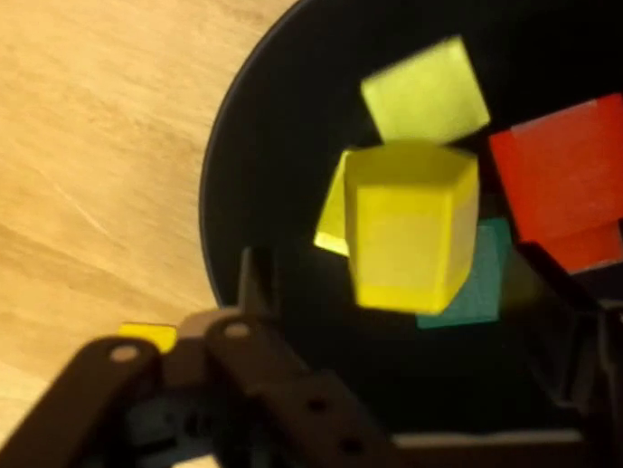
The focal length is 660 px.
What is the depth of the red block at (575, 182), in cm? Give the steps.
True span ≈ 5.5 cm
Endpoints: (553, 114), (603, 264)
Span in pixels = √((603 - 553)² + (264 - 114)²) = 158 px
Depth = focal length × true span / span in pixels = 660 × 5.5 / 158 = 23.0 cm
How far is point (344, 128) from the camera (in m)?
0.238
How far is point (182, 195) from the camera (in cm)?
28.7
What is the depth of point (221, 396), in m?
0.112
